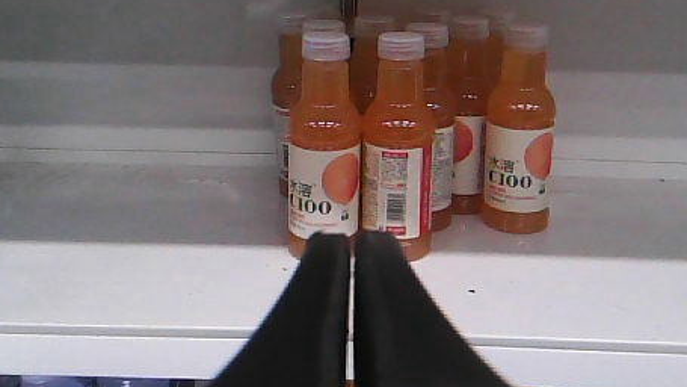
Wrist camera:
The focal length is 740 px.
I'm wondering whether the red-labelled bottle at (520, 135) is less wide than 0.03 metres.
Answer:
No
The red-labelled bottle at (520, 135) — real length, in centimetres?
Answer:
19.5 centimetres
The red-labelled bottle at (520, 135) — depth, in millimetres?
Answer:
685 millimetres
